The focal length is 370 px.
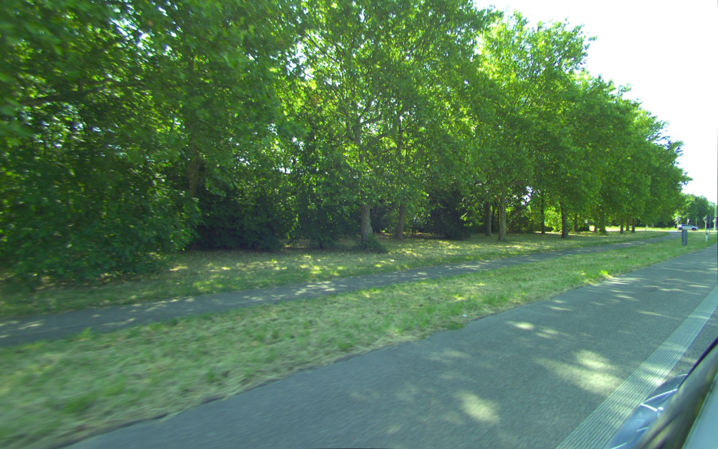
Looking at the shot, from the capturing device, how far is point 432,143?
15.4 meters

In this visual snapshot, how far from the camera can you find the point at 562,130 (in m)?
21.9

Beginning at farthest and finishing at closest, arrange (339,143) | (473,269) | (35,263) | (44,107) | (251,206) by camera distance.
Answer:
(251,206) → (339,143) → (473,269) → (44,107) → (35,263)

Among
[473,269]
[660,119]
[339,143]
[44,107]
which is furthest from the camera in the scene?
[660,119]

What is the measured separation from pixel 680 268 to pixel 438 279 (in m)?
8.70

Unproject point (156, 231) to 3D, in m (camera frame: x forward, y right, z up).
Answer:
(10.41, -5.53, -0.31)

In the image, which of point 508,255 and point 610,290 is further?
point 508,255

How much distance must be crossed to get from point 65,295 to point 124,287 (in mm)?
1187

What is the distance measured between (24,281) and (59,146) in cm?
371

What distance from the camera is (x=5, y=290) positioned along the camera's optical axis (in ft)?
28.9

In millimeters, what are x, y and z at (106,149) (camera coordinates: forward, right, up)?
(9240, -6174, 1706)

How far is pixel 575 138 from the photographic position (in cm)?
2387

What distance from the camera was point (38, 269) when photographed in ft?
30.1

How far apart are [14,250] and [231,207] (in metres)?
8.40

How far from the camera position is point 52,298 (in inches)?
320

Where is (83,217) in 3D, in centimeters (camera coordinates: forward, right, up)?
(1040, -759, 8)

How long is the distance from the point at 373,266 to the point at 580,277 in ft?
21.2

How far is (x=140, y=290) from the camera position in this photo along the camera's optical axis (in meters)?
8.95

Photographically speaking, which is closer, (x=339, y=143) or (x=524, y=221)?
(x=339, y=143)

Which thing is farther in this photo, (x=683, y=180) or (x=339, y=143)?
(x=683, y=180)

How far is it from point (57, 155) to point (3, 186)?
1.56 m

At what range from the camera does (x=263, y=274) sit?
11547 millimetres

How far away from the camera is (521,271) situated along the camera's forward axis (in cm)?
1178
